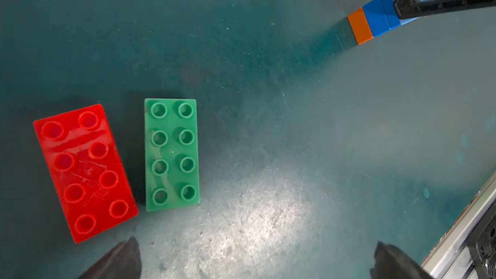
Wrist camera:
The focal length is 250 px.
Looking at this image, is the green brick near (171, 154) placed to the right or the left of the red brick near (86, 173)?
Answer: right
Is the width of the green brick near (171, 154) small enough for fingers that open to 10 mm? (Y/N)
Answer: N
